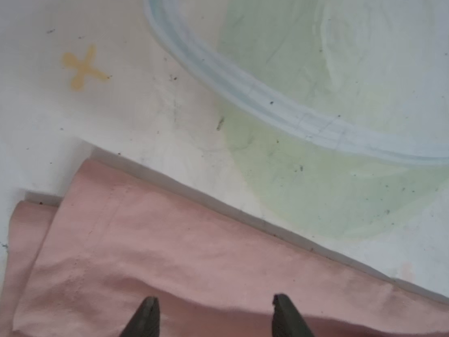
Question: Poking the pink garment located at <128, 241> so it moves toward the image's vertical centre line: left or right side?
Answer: Left.

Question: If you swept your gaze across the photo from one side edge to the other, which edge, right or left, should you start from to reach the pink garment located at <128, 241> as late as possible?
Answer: Right.

